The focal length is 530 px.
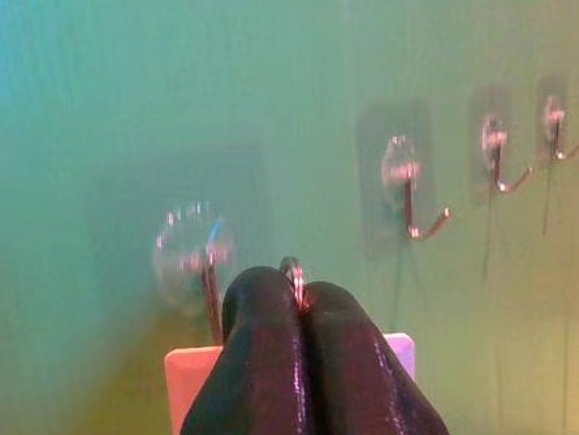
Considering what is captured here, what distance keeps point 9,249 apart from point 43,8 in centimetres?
4.8

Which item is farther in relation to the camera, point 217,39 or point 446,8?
point 446,8

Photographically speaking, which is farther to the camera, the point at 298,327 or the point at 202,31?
the point at 202,31

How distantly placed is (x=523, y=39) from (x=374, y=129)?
0.15 metres

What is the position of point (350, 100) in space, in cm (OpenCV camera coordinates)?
(2.0, -3.9, 18.0)

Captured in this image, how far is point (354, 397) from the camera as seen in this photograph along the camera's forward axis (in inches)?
2.55

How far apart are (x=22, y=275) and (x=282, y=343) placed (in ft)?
0.20

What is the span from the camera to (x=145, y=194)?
12.3cm

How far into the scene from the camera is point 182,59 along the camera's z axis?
0.423 ft

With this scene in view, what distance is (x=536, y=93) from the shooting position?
0.31 metres

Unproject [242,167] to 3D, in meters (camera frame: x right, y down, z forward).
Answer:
(-0.013, -0.014, 0.145)

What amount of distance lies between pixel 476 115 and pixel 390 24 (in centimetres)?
8.0

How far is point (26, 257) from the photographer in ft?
0.34

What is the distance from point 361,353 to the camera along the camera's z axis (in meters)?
0.07

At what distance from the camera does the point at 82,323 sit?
0.11 m

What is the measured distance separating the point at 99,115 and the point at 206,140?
2.9cm

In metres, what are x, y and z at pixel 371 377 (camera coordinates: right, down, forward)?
(0.010, 0.020, 0.068)

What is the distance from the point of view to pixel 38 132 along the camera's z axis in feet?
0.34

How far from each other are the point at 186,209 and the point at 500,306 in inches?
8.59

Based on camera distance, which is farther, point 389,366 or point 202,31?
point 202,31

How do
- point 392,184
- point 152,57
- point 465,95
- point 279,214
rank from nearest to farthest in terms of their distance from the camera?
point 152,57 < point 279,214 < point 392,184 < point 465,95

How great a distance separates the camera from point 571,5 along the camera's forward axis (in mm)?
354

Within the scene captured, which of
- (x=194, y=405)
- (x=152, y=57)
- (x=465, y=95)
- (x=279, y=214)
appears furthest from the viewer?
(x=465, y=95)
